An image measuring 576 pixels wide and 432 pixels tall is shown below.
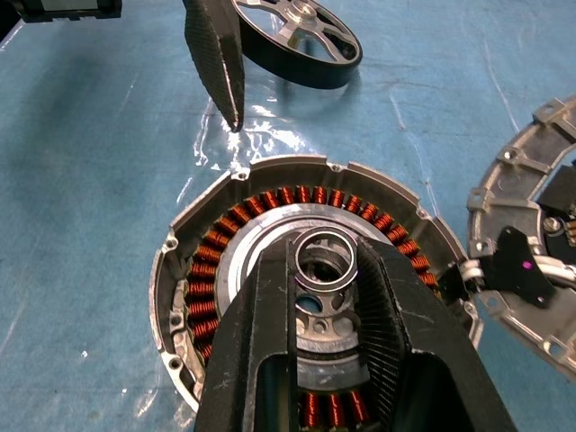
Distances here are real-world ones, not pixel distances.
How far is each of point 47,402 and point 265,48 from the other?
170mm

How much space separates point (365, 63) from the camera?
227 mm

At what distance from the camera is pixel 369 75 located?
22.0 cm

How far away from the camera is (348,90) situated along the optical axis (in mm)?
209

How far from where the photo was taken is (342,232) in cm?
9.9

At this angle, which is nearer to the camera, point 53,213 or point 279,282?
point 279,282

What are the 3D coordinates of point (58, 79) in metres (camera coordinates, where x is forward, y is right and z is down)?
(0.188, -0.121, -0.074)

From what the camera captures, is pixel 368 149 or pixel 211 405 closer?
pixel 211 405

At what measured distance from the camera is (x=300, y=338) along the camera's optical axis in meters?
0.095

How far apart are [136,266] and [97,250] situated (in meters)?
0.017

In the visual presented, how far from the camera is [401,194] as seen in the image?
0.126 meters

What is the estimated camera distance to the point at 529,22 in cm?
28.5

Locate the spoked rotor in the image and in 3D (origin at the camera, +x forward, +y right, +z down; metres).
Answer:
(292, 36), at (0.187, 0.005, -0.096)

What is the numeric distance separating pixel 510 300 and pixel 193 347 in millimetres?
88

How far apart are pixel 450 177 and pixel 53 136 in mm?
192

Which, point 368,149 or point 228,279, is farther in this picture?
point 368,149

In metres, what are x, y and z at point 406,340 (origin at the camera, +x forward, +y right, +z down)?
(0.061, 0.021, 0.021)

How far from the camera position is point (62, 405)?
10.7cm
